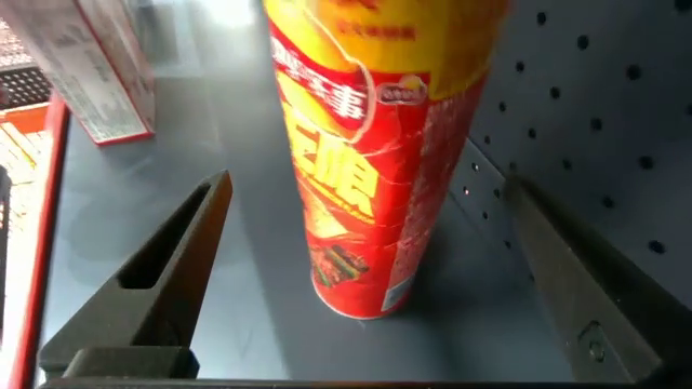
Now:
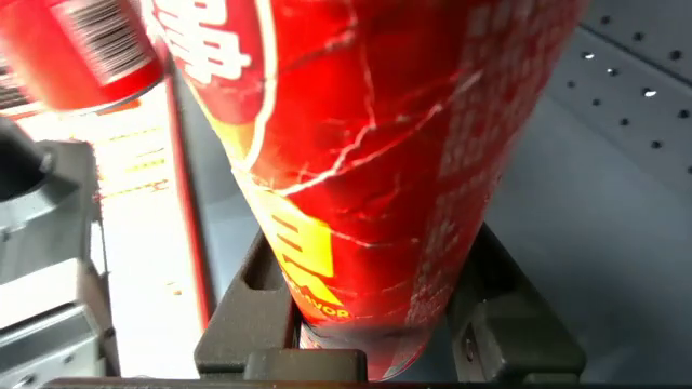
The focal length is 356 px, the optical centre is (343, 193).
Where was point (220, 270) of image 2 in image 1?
[58, 319]
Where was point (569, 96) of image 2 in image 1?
hidden
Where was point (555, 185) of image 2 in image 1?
hidden
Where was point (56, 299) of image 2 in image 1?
out of view
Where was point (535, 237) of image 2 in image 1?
hidden
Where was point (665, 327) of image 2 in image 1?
out of view
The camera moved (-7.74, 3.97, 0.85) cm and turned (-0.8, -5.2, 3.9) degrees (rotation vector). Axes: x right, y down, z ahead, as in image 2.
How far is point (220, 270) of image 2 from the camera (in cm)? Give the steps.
In image 1: (58, 319)
Lens distortion: small
Corrected for the turn = (58, 319) rotated by (0.8, 5.2, -3.9) degrees = (117, 322)
Shift in x = 117 − 220 = -103 px
Pixels from centre = 117 − 343 = -226 px
Depth = (focal length × move right − pixels from centre × move ahead) / shift = (356 × (-7.74) − (-226) × 0.85) / (-103) = (-2755.44 − (-192.1)) / (-103) = -2563.34 / (-103) = 24.9 cm
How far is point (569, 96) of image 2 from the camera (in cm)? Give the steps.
In image 1: hidden, so can't triangulate
Estimated depth ≈ 27.6 cm
